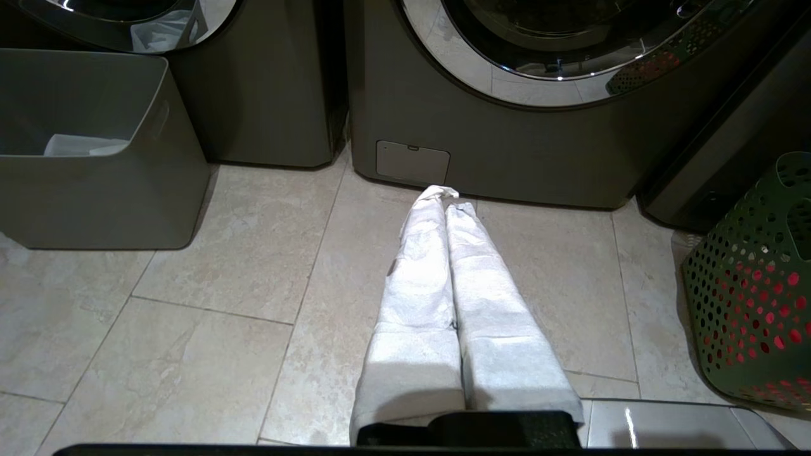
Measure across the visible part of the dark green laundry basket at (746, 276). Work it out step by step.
Actual size ≈ 37.3 cm
Endpoints: (746, 193), (746, 399)
Size in pixels = 399 - 193 = 206 px
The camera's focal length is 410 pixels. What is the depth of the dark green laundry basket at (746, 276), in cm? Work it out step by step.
Depth = focal length · actual size / size in pixels = 410 · 37.3 / 206 = 74.2 cm
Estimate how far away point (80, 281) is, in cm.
84.1
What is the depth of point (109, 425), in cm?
70.1
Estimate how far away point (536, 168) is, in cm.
90.0
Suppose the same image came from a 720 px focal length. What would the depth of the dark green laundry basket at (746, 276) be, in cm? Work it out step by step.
Depth = focal length · actual size / size in pixels = 720 · 37.3 / 206 = 130.4 cm
